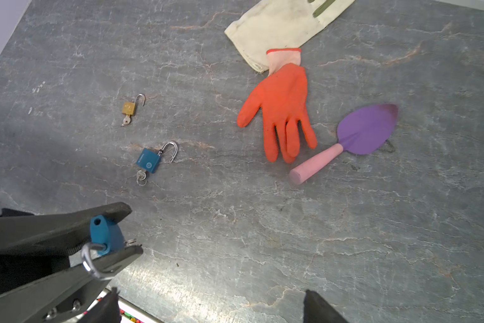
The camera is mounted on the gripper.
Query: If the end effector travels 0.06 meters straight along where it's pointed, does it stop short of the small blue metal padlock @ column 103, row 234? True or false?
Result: false
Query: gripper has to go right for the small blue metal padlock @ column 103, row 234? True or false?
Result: false
